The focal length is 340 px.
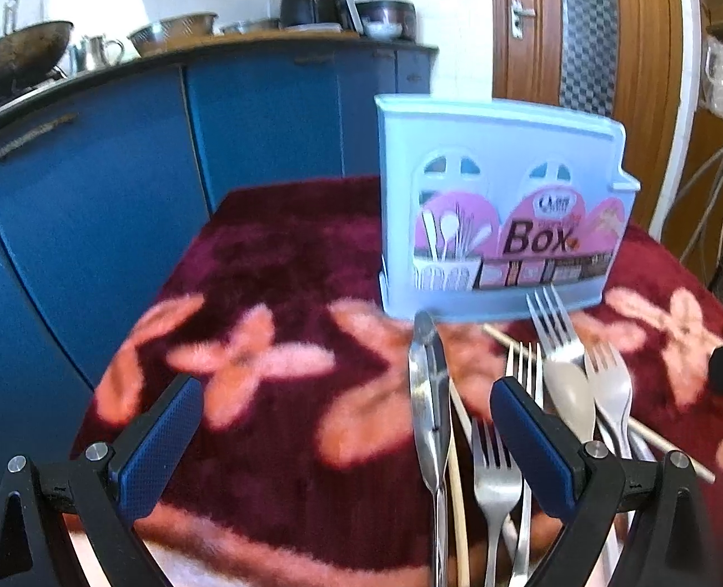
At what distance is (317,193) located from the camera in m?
0.420

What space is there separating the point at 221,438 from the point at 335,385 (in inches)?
2.74

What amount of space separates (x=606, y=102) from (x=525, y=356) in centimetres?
149.6

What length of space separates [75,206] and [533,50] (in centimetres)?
160.7

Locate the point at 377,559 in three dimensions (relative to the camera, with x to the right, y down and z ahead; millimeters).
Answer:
(7, 109, 109)

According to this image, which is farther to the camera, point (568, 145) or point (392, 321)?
point (392, 321)

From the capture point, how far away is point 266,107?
2.071 feet

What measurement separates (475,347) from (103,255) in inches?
21.28

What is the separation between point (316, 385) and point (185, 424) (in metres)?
0.102

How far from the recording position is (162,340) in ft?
0.692

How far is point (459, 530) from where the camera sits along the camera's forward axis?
115 mm

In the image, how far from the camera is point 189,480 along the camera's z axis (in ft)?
0.432

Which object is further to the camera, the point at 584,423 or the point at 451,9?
the point at 451,9

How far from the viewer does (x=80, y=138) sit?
0.327m

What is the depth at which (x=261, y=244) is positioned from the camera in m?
0.323

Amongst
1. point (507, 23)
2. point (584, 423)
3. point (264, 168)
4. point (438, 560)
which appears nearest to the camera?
point (438, 560)

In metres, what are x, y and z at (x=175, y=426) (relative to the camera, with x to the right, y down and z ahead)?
(-0.053, 0.039, 0.083)

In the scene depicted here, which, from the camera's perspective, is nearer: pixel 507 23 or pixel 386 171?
pixel 386 171

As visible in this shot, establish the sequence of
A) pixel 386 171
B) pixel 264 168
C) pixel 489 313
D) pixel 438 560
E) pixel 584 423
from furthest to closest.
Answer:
pixel 264 168 > pixel 489 313 > pixel 386 171 > pixel 584 423 > pixel 438 560

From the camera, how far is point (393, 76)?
3.432ft

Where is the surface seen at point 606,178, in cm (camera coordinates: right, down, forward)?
(15.8, -7.1, 16.8)

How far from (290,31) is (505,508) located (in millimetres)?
844

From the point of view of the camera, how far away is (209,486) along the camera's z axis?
0.131m
